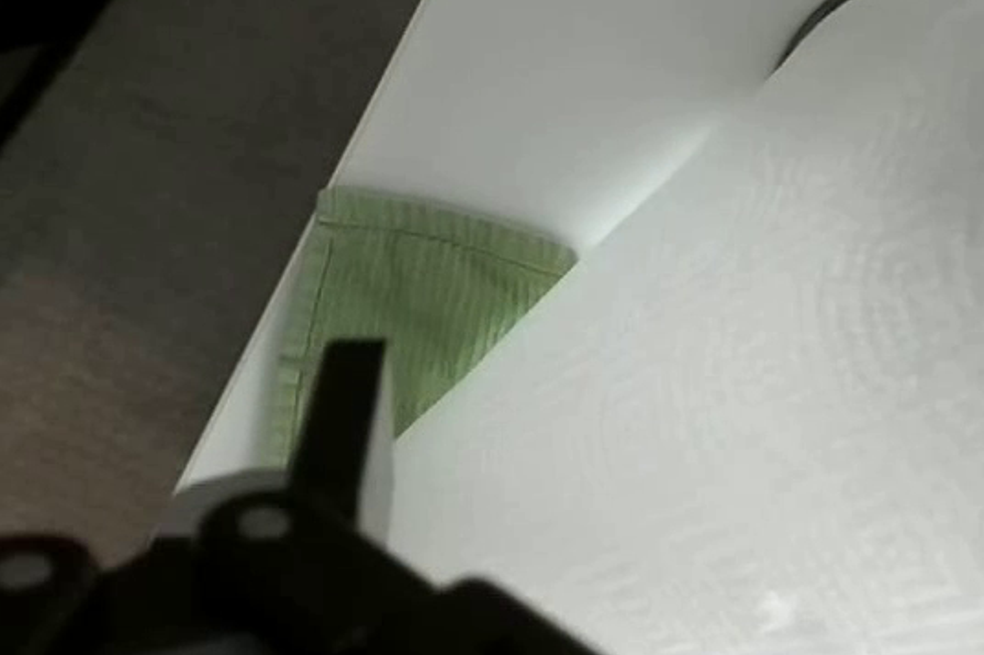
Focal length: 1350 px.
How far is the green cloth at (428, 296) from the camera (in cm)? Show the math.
Real span ≈ 8.9 cm
Opposite edges: (401, 430), (447, 208)
Span in pixels = √((447 - 401)² + (430 - 208)²) = 227 px
Distance from the camera = focal length · real span / span in pixels = 1350 · 8.9 / 227 = 52.9 cm
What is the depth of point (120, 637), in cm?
11.0
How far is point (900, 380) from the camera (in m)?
0.285
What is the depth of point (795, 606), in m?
0.332
